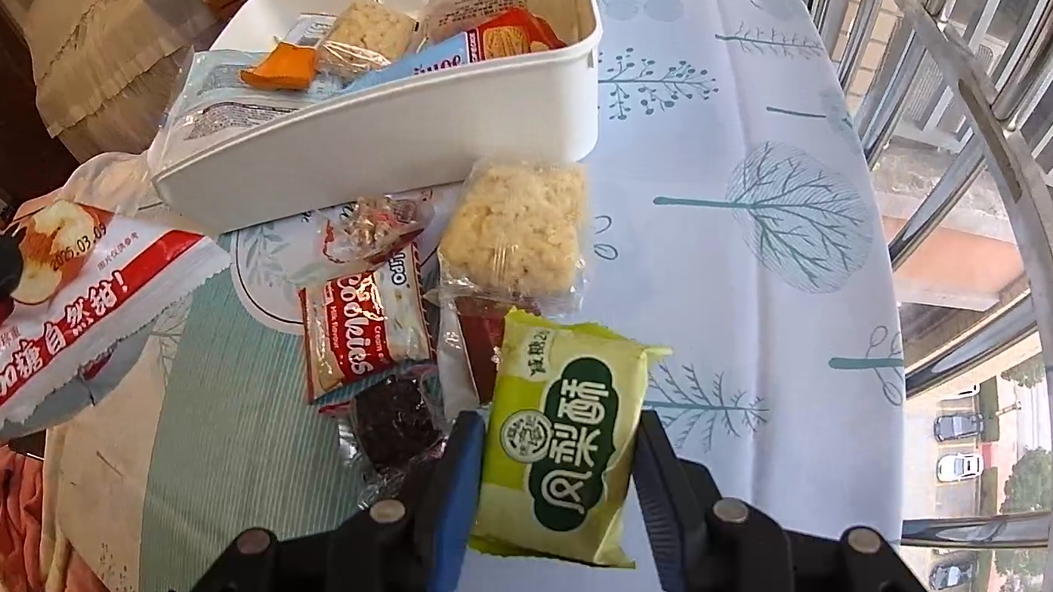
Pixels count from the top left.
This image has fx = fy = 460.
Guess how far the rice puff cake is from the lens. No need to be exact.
About 20 cm.

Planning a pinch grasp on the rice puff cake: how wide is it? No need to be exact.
About 6 cm.

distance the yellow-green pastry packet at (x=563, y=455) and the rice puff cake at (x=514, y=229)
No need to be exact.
About 12 cm.

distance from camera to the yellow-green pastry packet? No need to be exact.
About 11 cm.

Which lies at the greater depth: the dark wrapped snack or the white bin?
The white bin.

